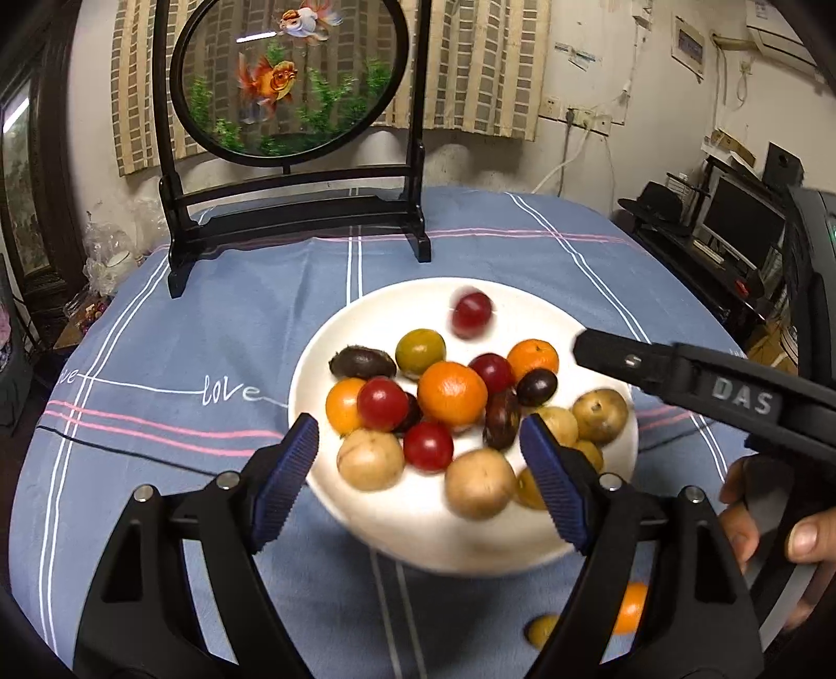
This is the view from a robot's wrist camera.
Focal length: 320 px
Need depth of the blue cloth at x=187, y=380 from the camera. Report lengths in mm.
roughly 232 mm

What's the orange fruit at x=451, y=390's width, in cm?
roughly 4.3 cm

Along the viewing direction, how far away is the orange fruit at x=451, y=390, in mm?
roughly 188 mm

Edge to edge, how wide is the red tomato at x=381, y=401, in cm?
roughly 3.0 cm

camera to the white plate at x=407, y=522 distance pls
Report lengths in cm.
roughly 16.7 cm

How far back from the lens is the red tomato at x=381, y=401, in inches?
roughly 7.0 in

